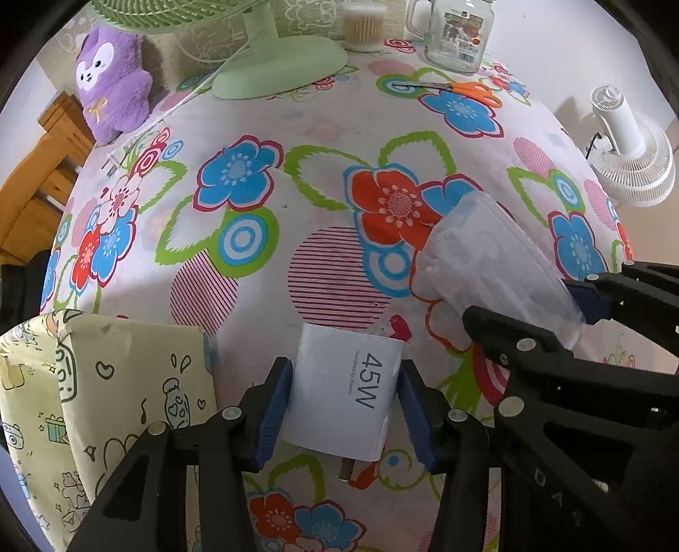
> Which lies at a shorter distance from the camera: the point at column 183, row 418 or the flowered tablecloth at column 263, row 127?
The point at column 183, row 418.
> How far is the point at column 378, row 330 from where the picture was taken? Answer in cm. A rough figure will do. Say it as you would aloud.
Fourteen centimetres.
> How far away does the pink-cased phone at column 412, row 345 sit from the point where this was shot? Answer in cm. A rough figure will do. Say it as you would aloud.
Not found.
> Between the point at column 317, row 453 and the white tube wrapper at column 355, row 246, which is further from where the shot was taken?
Not visible.
